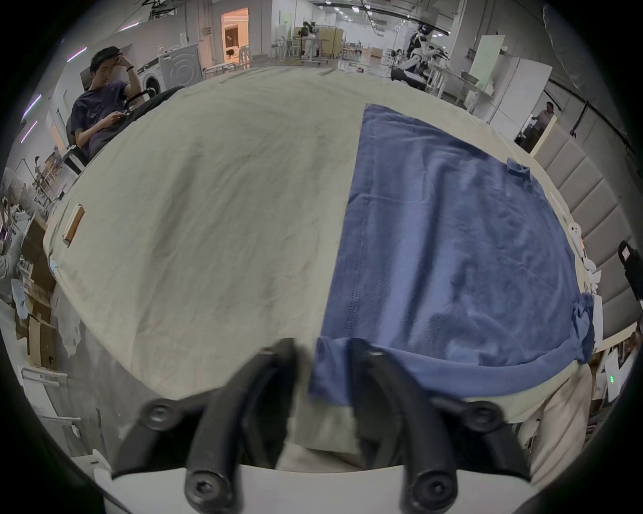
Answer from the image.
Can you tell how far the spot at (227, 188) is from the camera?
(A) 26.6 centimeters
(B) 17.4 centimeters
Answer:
B
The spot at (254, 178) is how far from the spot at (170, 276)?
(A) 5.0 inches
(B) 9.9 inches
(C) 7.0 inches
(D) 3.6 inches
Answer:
A
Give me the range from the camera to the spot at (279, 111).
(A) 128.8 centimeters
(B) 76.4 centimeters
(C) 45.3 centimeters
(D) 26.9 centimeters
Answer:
D
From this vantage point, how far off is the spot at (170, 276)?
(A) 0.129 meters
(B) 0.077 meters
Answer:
A
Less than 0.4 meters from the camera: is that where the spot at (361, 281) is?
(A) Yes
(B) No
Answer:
A
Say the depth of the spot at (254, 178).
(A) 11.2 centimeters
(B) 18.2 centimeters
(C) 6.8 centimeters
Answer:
B
